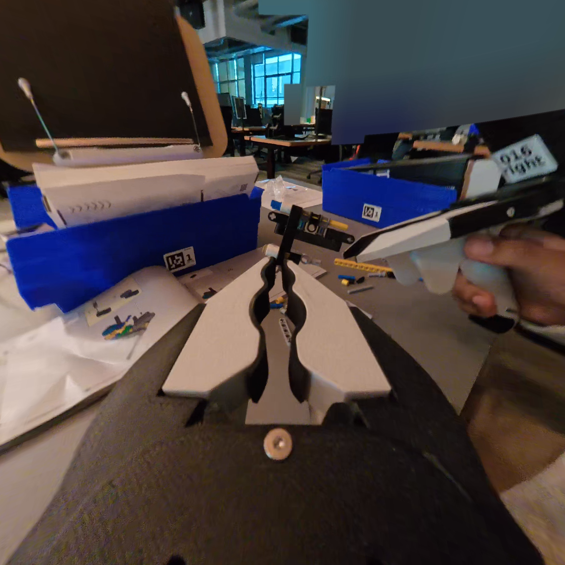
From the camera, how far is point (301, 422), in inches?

7.2 in, roughly.

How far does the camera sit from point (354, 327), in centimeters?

Looks like 8.5 cm.

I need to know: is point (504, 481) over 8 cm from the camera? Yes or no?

yes

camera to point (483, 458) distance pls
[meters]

0.169 m from the camera.

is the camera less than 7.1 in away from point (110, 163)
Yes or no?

no

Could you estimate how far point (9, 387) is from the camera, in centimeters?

Looks like 19.2 cm.

